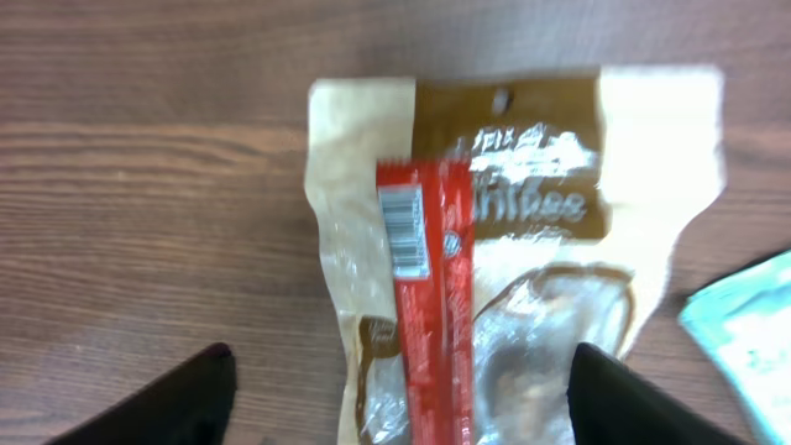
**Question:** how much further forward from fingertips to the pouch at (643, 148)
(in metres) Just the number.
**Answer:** 0.070

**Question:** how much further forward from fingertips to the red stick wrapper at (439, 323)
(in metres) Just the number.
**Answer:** 0.044

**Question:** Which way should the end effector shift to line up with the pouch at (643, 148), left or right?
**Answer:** right

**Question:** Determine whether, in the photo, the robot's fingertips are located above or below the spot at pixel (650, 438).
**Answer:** above

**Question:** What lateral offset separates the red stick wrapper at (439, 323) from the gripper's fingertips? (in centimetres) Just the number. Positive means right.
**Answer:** 1.6

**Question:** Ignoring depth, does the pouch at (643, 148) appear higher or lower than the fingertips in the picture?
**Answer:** higher

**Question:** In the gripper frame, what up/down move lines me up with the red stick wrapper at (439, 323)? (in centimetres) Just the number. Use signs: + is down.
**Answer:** 2.4

